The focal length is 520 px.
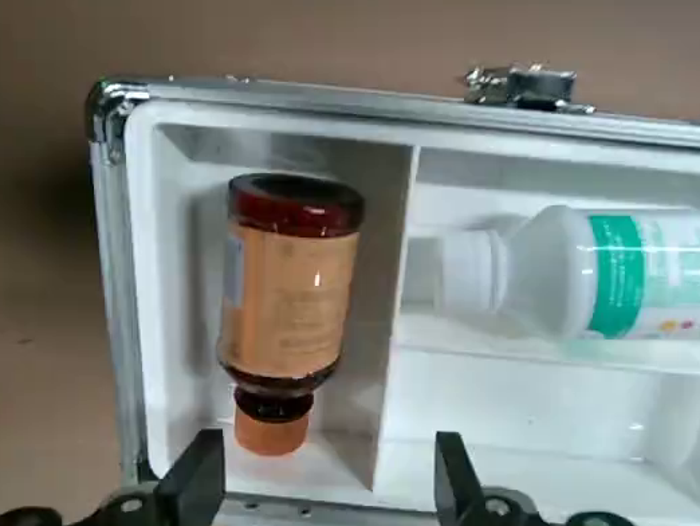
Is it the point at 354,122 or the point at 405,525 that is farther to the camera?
the point at 405,525

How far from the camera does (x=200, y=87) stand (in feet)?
0.477

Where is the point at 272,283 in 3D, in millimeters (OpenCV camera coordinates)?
(-23, 6, 159)

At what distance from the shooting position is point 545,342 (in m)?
0.172

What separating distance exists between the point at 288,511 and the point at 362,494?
1.17 inches

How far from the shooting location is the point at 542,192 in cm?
18.5

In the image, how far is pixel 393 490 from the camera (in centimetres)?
19.7

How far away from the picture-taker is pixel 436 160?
0.596ft

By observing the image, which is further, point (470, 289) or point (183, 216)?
point (183, 216)

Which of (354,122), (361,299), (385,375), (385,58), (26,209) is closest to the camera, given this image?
(354,122)

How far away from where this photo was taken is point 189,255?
197 mm

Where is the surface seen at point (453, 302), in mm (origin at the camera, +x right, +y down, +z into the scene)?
(33, 13, 164)

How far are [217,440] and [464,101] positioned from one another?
11.5 cm

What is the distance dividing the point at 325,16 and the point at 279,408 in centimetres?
17.8

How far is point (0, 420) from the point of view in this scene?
0.331m

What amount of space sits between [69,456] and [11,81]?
231 mm

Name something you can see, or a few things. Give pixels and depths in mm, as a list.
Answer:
- hydrogen peroxide (625, 275): 152 mm
- iodophor (288, 305): 161 mm

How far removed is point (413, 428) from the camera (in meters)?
0.221
